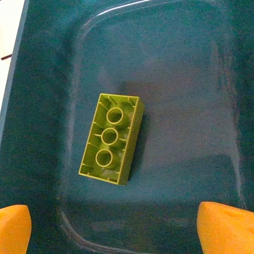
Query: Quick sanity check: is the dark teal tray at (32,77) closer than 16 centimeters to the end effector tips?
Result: Yes
